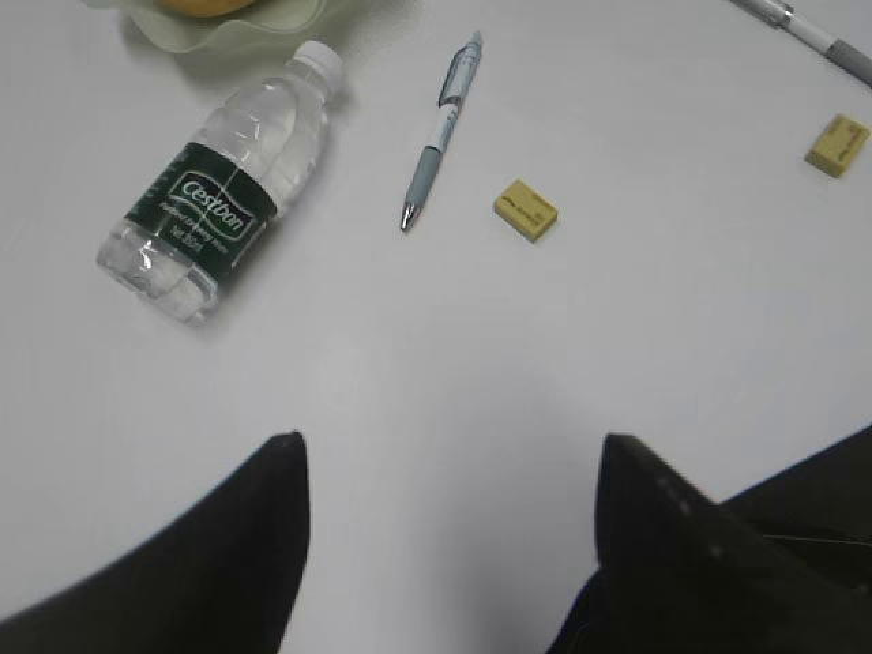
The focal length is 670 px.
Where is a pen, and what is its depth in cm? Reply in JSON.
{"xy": [465, 64], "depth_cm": 42.0}
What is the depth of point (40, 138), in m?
0.421
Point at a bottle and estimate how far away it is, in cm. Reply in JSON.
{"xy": [180, 244], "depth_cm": 33.3}
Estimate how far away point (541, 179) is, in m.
0.399
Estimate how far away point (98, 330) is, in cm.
37.5
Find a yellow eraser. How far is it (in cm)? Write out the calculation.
Location: (834, 153)
Endpoints: (822, 170), (854, 121)
Size in the image = sqrt((854 - 822)^2 + (170 - 121)^2) = 59 px
Real size: about 3.5 cm
Distance = focal length * real size / size in the image = 670 * 3.5 / 59 = 39.7 cm
